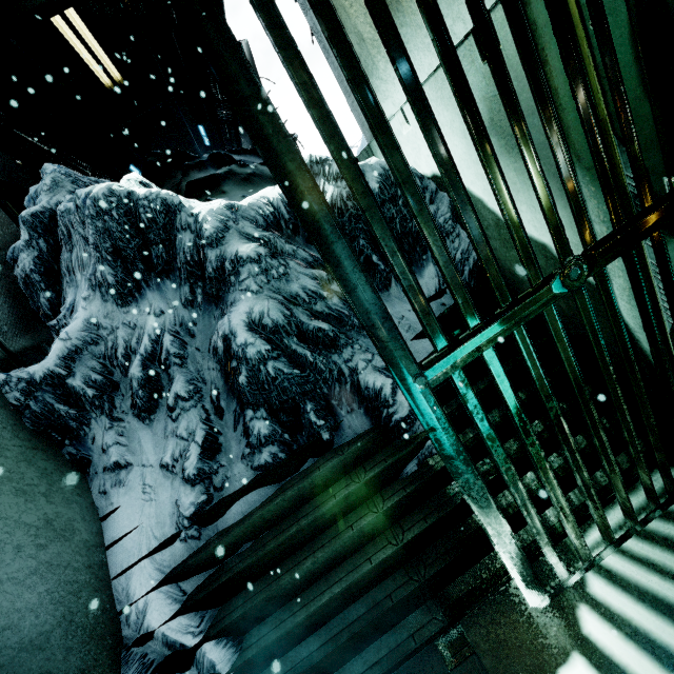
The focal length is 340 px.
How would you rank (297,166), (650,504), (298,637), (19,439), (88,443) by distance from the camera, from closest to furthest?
(297,166), (650,504), (298,637), (19,439), (88,443)

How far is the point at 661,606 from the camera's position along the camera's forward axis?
152 cm

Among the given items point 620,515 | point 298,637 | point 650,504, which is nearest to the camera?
point 650,504

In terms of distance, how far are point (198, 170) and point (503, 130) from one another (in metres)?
5.12

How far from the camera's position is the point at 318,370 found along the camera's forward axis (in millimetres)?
2365

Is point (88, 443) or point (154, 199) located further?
point (88, 443)

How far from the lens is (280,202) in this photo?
2570mm

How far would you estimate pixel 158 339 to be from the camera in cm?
261

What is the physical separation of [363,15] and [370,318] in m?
2.46

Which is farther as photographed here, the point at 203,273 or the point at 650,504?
the point at 203,273

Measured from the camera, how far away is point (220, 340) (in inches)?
94.2

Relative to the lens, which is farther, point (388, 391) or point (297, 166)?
point (388, 391)

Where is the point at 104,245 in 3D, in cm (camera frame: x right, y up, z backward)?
(-173, 68, -251)

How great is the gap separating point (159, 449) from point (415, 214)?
8.15ft

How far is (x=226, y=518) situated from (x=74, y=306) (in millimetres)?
2240

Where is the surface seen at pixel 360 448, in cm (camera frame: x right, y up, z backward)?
(17, -78, -238)

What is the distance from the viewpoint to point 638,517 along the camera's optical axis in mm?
1843

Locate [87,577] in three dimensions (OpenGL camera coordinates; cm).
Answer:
(-162, -156, -219)

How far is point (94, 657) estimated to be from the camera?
1942 millimetres

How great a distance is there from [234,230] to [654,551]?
3.06m

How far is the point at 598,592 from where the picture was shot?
5.49ft

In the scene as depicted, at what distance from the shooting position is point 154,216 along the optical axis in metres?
2.47

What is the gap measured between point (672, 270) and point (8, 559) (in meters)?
3.61
